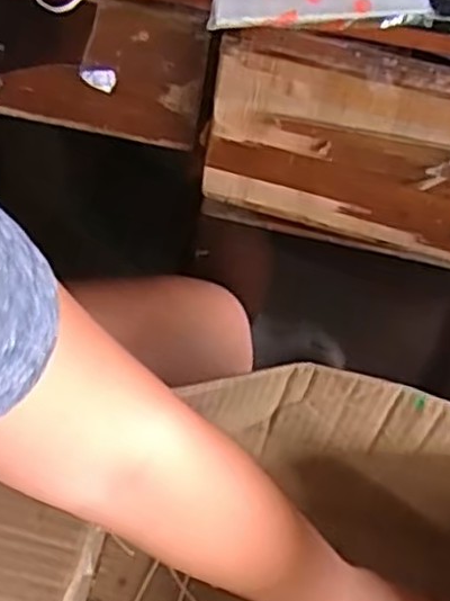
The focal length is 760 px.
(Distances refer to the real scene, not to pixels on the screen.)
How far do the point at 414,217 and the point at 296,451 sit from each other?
215mm

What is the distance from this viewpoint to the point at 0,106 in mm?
527

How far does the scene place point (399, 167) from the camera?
47.3cm

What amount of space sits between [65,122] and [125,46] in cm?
8.1

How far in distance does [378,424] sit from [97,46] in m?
0.33

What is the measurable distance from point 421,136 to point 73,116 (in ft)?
0.77

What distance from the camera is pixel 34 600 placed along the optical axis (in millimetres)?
443

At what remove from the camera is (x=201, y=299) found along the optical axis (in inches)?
24.75

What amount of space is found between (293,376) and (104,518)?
199 millimetres

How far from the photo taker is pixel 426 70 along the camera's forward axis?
42.7 cm

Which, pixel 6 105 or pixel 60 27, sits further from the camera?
pixel 6 105

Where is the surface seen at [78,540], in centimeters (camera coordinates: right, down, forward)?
(-8.8, 14.3, 46.1)

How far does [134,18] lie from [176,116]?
0.249 ft

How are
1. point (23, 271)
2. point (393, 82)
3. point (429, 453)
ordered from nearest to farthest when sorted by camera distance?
1. point (23, 271)
2. point (393, 82)
3. point (429, 453)

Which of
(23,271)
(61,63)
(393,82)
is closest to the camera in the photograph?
(23,271)

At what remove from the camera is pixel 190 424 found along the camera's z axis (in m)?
0.38

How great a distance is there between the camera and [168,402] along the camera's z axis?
0.37 meters

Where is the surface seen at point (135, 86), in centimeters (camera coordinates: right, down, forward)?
(-6.0, -14.4, 49.8)

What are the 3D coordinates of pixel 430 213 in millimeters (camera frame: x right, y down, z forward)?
(131, -57, 497)

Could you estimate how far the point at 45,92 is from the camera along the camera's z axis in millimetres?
512

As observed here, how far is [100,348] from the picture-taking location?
1.151ft

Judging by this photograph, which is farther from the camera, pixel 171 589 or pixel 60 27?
pixel 171 589

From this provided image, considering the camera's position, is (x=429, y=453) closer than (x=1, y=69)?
No
